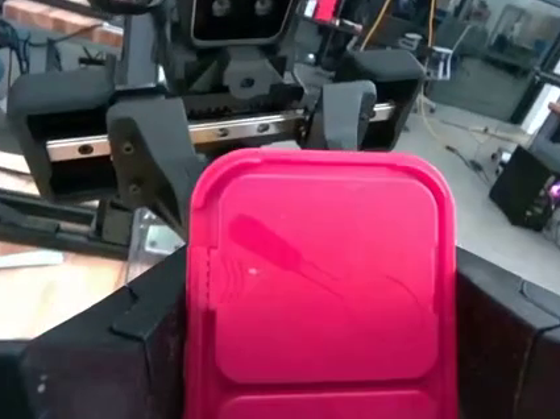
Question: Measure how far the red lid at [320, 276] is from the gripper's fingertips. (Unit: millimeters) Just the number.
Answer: 36

